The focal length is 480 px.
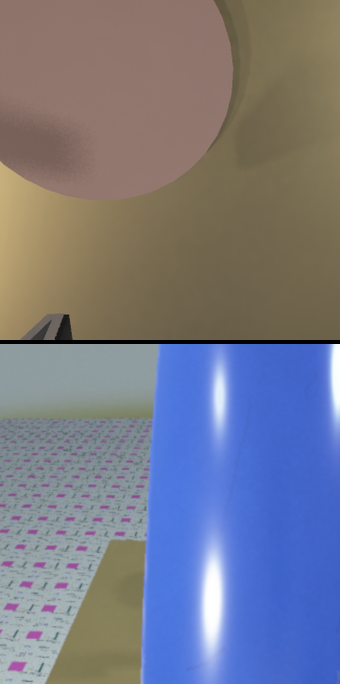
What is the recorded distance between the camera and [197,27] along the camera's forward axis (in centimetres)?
14.7

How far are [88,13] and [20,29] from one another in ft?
0.07

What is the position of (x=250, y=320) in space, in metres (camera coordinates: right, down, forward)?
(0.035, 0.065, 0.203)

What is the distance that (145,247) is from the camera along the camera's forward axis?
0.619 ft

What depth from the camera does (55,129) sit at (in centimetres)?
16.5

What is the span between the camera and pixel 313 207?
0.583 ft

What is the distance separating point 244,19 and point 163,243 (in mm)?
89

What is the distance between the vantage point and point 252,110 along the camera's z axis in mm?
162

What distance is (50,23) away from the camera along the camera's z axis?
0.15 metres

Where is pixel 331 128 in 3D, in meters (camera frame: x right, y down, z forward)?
(0.056, -0.015, 0.164)

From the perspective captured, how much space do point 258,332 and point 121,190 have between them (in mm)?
91

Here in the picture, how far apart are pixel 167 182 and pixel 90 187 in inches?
1.10

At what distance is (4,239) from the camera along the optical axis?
0.622 feet

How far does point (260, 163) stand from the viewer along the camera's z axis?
0.17 meters

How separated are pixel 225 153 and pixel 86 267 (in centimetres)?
7.4

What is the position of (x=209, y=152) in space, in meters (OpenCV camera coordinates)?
(0.014, -0.006, 0.170)

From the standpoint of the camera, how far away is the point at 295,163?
170mm
